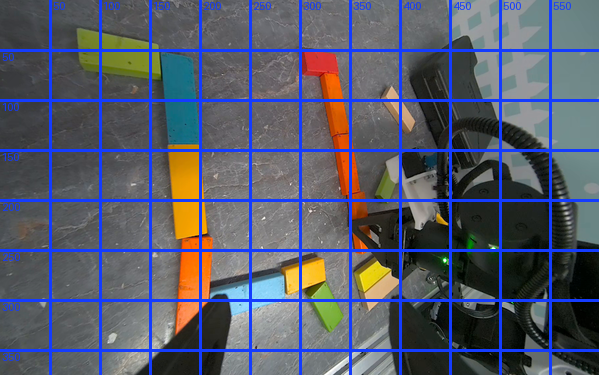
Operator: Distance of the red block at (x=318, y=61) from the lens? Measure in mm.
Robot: The red block at (x=318, y=61) sits about 329 millimetres away.
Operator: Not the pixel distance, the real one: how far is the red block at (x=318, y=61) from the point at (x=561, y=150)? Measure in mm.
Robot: Roughly 584 millimetres.
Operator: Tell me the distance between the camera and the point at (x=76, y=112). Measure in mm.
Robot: 206 millimetres, roughly.
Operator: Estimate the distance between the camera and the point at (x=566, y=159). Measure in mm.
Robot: The depth is 466 millimetres.
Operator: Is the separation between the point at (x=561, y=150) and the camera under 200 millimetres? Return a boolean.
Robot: false
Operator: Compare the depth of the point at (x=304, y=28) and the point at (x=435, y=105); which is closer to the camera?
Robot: The point at (x=304, y=28).
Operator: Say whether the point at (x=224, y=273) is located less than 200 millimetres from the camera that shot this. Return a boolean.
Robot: false
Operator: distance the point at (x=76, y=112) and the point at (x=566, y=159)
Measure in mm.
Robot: They're about 834 millimetres apart.
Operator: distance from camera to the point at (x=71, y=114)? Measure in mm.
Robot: Maybe 205 millimetres.
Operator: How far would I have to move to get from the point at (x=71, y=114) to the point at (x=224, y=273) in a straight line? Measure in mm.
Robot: I get 201 millimetres.
